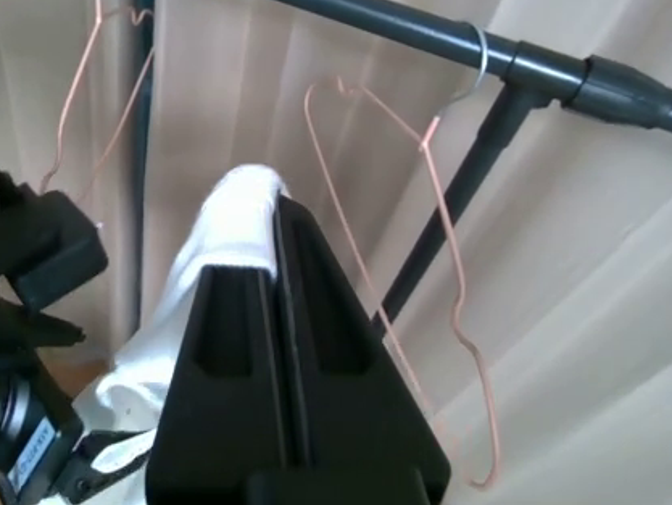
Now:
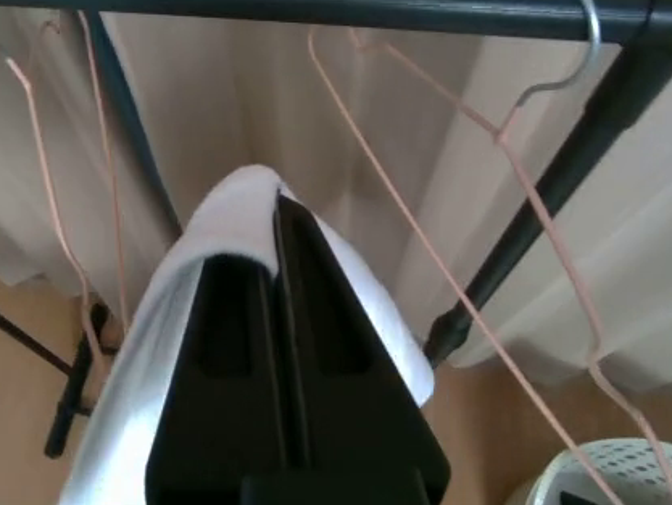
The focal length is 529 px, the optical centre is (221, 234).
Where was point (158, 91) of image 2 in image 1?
[176, 115]
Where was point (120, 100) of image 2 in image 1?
[141, 115]
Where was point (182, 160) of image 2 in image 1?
[171, 187]
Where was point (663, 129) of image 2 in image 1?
[551, 262]
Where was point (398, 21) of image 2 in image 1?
[376, 29]
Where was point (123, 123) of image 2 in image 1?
[135, 137]
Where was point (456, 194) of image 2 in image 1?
[387, 284]
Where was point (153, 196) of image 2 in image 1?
[132, 217]
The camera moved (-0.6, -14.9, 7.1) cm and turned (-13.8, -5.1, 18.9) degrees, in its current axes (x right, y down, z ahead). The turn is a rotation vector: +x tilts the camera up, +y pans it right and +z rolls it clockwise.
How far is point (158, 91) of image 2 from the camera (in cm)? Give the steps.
Match in image 1: (176, 115)
Lens distortion: small
With the camera's turn undone = (176, 115) rotated by (13.8, 5.1, -18.9) degrees = (160, -10)
Disparity in y = -10 − 91 = -101 px
Pixels from centre = -10 − 234 = -244 px
Depth = (focal length × move down − pixels from centre × move ahead) / disparity = (529 × (-14.9) − (-244) × 7.1) / (-101) = (-7882.1 − (-1732.4)) / (-101) = -6149.7 / (-101) = 60.9 cm
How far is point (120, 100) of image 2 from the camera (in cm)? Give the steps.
Match in image 1: (141, 115)
Lens distortion: small
With the camera's turn undone = (141, 115) rotated by (13.8, 5.1, -18.9) degrees = (125, 4)
Disparity in y = 4 − 100 = -96 px
Pixels from centre = 4 − 234 = -230 px
Depth = (focal length × move down − pixels from centre × move ahead) / disparity = (529 × (-14.9) − (-230) × 7.1) / (-96) = (-7882.1 − (-1633)) / (-96) = -6249.1 / (-96) = 65.1 cm
